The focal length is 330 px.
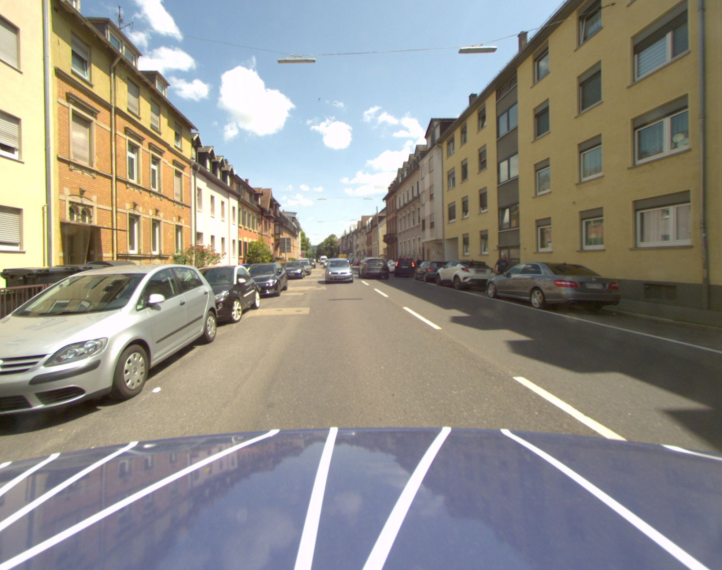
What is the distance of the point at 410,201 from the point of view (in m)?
41.4

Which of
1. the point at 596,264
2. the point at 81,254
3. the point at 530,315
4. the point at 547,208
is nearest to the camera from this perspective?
the point at 530,315

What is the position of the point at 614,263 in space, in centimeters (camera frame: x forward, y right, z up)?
(1275, 902, 81)

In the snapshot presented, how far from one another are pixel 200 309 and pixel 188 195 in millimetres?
17642

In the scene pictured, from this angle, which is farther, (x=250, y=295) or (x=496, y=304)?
(x=496, y=304)

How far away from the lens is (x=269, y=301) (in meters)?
13.5

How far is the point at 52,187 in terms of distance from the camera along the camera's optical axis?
10157 millimetres

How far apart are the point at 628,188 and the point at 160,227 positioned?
20480 mm

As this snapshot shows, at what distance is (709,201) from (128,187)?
20.4 m

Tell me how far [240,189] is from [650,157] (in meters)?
31.7

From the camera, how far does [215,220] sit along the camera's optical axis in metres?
25.3

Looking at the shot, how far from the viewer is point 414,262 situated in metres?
34.3

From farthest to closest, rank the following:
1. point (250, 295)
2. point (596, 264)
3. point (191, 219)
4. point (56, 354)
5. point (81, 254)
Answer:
point (191, 219)
point (596, 264)
point (81, 254)
point (250, 295)
point (56, 354)

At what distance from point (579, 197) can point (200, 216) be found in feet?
70.7

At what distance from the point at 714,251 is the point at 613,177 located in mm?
4127

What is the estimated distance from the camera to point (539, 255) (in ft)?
55.4

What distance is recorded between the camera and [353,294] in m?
15.6

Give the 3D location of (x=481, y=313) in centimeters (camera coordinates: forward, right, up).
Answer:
(1062, 362, -83)

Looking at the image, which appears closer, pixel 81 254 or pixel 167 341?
pixel 167 341

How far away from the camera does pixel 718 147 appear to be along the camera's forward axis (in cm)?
933

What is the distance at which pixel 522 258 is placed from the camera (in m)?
18.3

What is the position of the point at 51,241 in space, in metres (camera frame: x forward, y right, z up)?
(10.19, -10.35, 1.43)

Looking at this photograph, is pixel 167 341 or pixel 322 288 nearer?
pixel 167 341
